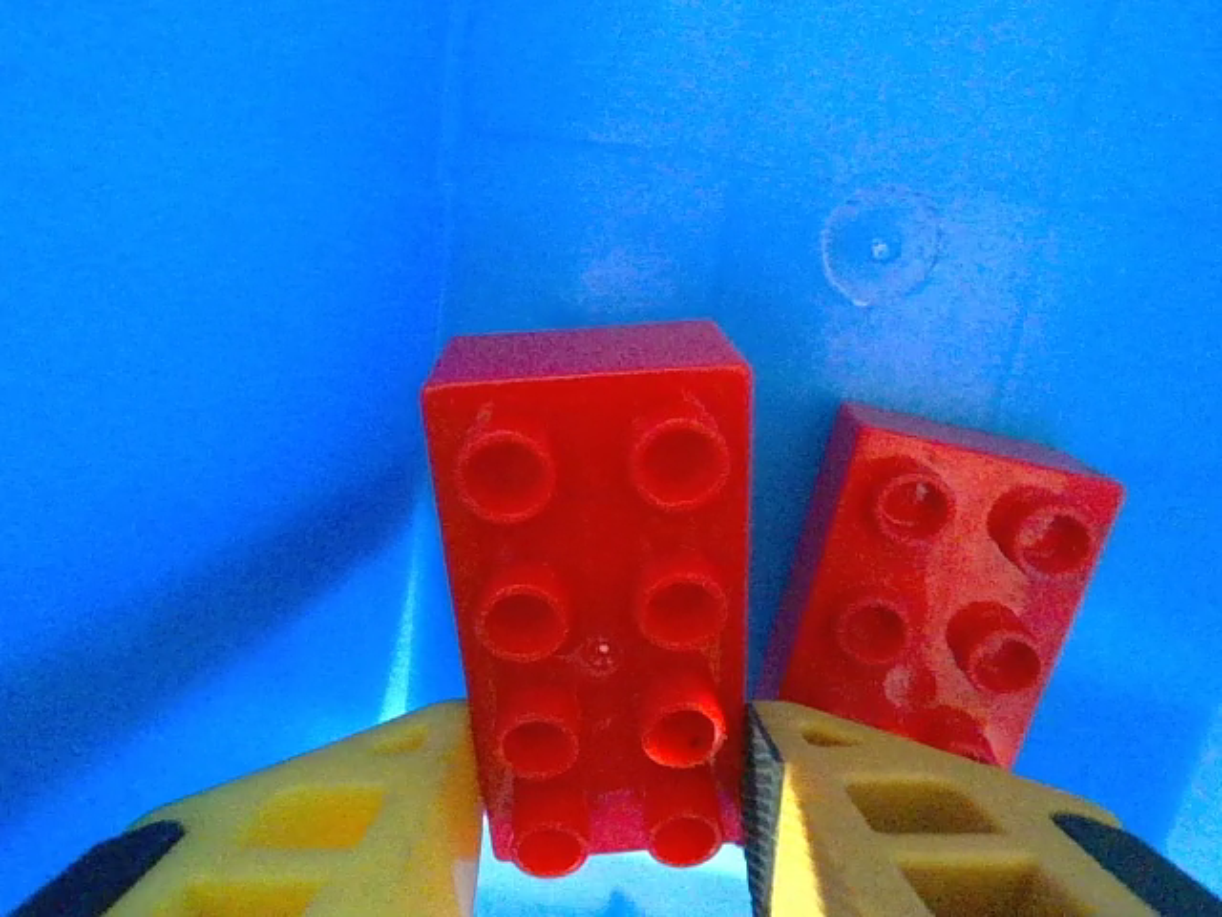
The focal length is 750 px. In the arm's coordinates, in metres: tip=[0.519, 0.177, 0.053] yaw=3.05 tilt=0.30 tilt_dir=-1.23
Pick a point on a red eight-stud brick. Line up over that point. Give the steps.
Red eight-stud brick: at (587, 554)
Where the gripper would land: (614, 744)
Gap right in the image ≈ -0.002 m
Gap up in the image ≈ 0.028 m
Image right, in the arm's axes = (cos(yaw), sin(yaw)) = (cos(3.05), sin(3.05)) = (-0.996, 0.091)
Image up, in the arm's axes = (-sin(yaw), cos(yaw)) = (-0.091, -0.996)
Move = gap right · image right + gap up · image up = -0.002 · (-0.996, 0.091) + 0.028 · (-0.091, -0.996) = (-0.001, -0.028) m
New position = tip + move = (0.519, 0.177) + (-0.001, -0.028) = (0.518, 0.149) m
Length of the move = √((-0.001)² + (-0.028)²) = 0.028 m
Lined up before the move (within 0.02 m)? 0.028 ≥ 0.02, so no
